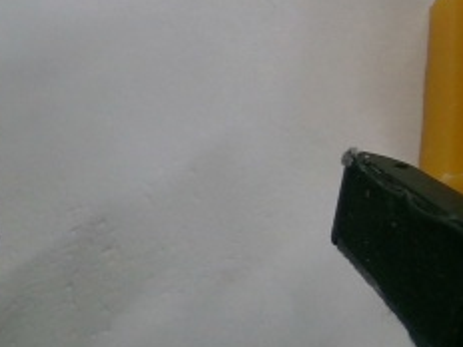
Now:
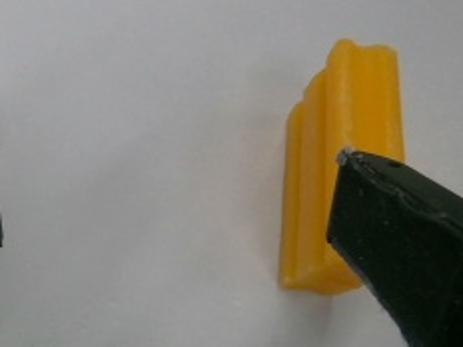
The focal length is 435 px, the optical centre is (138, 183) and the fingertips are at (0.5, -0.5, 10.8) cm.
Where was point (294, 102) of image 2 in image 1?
out of view
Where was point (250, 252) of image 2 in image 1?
[381, 145]
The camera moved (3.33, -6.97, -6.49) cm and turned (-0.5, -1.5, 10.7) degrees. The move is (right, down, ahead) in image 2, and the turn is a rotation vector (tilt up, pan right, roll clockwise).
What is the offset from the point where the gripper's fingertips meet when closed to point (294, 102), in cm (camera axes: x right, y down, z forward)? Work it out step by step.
Same point in image 1: out of view, so can't triangulate
Depth: about 26.8 cm
Right of the camera = (x - centre x) * depth / focal length = (294 - 138) * 26.8 / 435 = 9.6 cm
Down from the camera = (y - centre y) * depth / focal length = (102 - 183) * 26.8 / 435 = -5.0 cm
From the fingertips = (right, down, depth) - fingertips = (9.6, -5.0, 26.8) - (0.5, -0.5, 10.8) = (9.1, -4.5, 16.0) cm
Between the fingers? no
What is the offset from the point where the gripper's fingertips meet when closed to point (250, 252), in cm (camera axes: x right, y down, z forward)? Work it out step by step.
Same point in image 1: (381, 145)
Lens distortion: small
Corrected for the turn = (381, 145) rotated by (0.5, 1.5, -10.7) degrees = (385, 94)
Disparity in y = 94 - 252 = -158 px
Pixels from centre = 94 - 183 = -89 px
Depth = (focal length * move down - pixels from centre * move ahead) / disparity = (435 * (-6.97) - (-89) * (-6.49)) / (-158) = (-3031.95 - 577.61) / (-158) = -3609.56 / (-158) = 22.8 cm
Right of the camera = (x - centre x) * depth / focal length = (250 - 138) * 22.8 / 435 = 5.9 cm
Down from the camera = (y - centre y) * depth / focal length = (252 - 183) * 22.8 / 435 = 3.6 cm
From the fingertips = (right, down, depth) - fingertips = (5.9, 3.6, 22.8) - (0.5, -0.5, 10.8) = (5.4, 4.1, 12.0) cm
Between the fingers? no
